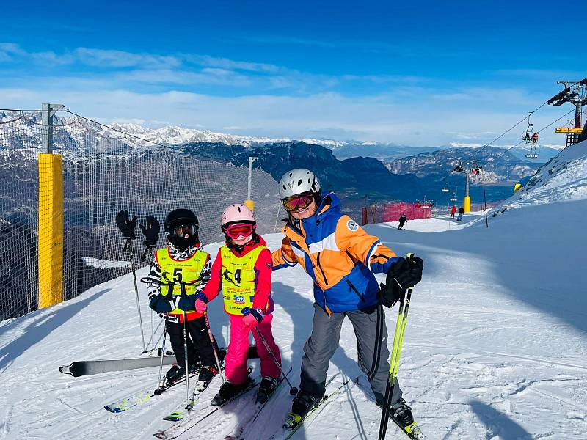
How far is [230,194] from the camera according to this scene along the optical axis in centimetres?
1519

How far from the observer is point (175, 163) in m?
15.1

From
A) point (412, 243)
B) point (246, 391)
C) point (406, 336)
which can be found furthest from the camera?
point (412, 243)

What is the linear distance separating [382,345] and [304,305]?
3477mm

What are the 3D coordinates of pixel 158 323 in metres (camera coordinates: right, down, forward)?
(-1.95, 1.49, 5.89)

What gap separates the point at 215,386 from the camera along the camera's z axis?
384cm

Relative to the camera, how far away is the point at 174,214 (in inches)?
144

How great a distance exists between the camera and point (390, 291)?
2.58 m

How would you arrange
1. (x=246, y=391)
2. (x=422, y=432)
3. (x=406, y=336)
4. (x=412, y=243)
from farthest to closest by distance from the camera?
(x=412, y=243) > (x=406, y=336) > (x=246, y=391) > (x=422, y=432)

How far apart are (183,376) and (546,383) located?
3389 mm

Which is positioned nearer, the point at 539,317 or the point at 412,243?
the point at 539,317

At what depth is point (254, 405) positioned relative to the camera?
3463 mm

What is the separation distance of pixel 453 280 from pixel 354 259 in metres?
5.49

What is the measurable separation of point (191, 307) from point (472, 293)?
5065mm

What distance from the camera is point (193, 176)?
1512cm

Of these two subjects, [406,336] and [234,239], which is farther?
[406,336]

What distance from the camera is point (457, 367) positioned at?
407cm

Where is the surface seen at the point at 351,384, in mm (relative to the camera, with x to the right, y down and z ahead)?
(540, 1526, 3766)

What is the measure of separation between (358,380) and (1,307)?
307 inches

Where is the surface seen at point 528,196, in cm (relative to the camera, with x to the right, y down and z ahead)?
(1027, -104, 1775)

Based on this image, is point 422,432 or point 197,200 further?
point 197,200

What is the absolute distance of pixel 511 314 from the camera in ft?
18.8

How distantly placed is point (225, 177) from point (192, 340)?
39.3 feet
